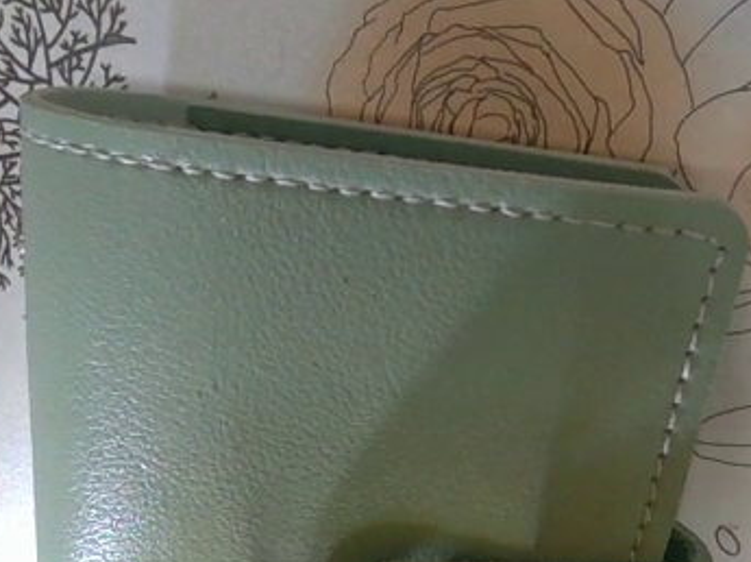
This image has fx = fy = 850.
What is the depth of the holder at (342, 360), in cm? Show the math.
Actual span ≈ 7.1 cm
Edges: (33, 432), (677, 508)
Span in the image = √((677 − 33)² + (508 − 432)²) = 648 px
Depth = focal length × actual span / span in the image = 850 × 7.1 / 648 = 9.3 cm
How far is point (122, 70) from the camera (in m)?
0.102
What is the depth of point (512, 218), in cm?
8.1
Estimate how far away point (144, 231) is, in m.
0.082
